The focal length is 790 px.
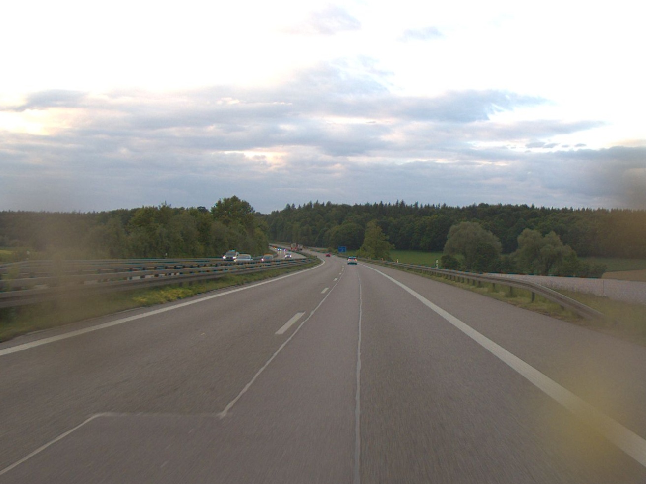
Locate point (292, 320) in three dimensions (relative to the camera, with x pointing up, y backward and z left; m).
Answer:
(-1.77, -18.74, 0.71)

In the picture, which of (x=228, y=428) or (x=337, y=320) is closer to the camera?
(x=228, y=428)

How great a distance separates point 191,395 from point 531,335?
870 centimetres

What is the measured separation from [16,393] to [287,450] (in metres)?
4.02

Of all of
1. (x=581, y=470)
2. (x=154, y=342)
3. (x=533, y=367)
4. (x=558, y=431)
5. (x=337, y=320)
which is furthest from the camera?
(x=337, y=320)

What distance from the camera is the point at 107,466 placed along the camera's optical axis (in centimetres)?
580

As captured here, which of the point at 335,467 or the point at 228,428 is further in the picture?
the point at 228,428

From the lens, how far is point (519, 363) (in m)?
11.2

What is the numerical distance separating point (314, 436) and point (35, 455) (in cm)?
218

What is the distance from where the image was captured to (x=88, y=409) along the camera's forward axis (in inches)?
316

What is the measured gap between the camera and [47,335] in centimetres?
1548

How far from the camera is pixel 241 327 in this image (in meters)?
16.9

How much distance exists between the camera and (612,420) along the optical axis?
7.30m

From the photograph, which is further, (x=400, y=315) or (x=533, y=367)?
(x=400, y=315)

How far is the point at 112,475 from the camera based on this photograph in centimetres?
559

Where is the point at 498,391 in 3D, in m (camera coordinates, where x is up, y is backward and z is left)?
(-1.63, -8.86, -1.99)

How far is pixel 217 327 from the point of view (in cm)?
1686

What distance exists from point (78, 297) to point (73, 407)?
15.1 m

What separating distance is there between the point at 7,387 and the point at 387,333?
805 cm

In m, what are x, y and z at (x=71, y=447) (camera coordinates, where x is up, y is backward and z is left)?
(-1.55, -6.40, 1.97)

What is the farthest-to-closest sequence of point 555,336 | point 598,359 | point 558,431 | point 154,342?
point 555,336 → point 154,342 → point 598,359 → point 558,431

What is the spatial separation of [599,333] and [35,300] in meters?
12.3

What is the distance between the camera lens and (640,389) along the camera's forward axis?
9.06 metres
